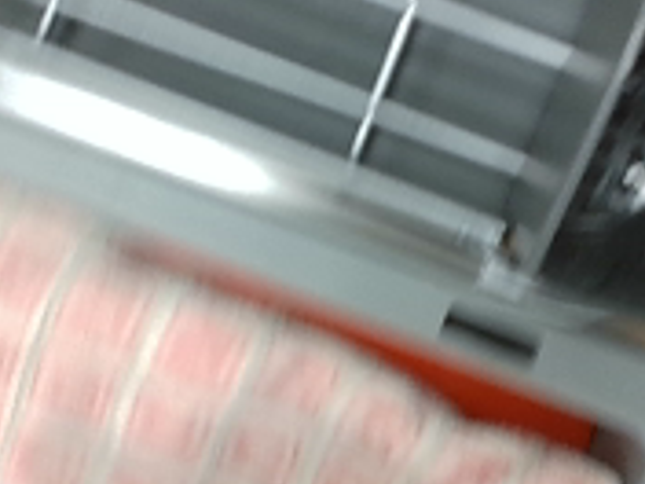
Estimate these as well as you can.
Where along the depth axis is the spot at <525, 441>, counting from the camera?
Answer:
Looks like 0.243 m.
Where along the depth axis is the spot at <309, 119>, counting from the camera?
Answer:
Looks like 0.299 m.
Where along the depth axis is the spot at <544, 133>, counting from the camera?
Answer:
Looks like 0.268 m.
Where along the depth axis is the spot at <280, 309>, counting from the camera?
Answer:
Looks like 0.249 m.
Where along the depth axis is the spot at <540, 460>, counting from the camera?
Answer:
Looks like 0.239 m.
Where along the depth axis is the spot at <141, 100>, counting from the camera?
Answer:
Looks like 0.300 m.
